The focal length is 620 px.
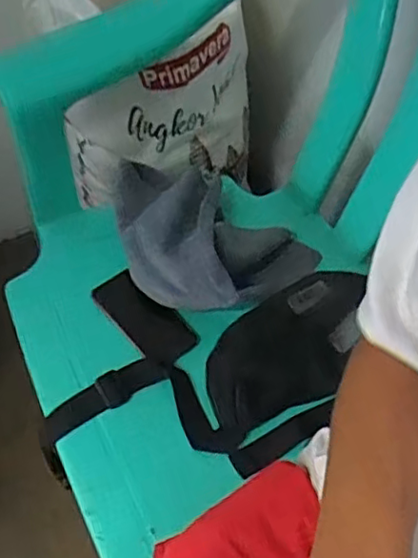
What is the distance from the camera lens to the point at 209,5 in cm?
71.8

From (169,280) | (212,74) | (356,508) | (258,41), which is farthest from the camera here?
(258,41)

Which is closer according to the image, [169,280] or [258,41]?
[169,280]

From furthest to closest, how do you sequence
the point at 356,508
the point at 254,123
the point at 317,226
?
1. the point at 254,123
2. the point at 317,226
3. the point at 356,508

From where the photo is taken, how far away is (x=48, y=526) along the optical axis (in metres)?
1.04

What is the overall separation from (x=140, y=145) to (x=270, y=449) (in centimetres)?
49.2

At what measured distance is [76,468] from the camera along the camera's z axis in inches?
25.34

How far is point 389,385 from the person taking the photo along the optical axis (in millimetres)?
411

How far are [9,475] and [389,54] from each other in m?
0.88

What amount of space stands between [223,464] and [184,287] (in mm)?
203

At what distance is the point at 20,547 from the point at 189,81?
31.01 inches

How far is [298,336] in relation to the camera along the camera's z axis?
67.1 centimetres

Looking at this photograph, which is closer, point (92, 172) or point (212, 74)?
point (212, 74)

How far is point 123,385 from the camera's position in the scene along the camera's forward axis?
2.266 ft

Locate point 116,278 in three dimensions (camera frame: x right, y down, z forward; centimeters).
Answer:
(-11.4, -0.1, 76.6)

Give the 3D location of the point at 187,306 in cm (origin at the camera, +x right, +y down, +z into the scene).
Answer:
(-2.6, 3.3, 72.2)

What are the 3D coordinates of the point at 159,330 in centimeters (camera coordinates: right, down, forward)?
(-5.8, 6.1, 72.2)

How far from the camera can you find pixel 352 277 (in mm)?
705

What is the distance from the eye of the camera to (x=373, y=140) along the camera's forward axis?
713 millimetres

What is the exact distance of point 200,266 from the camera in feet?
2.34

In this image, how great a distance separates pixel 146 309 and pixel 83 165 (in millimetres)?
416

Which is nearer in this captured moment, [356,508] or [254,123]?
[356,508]

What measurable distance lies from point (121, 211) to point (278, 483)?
15.71 inches
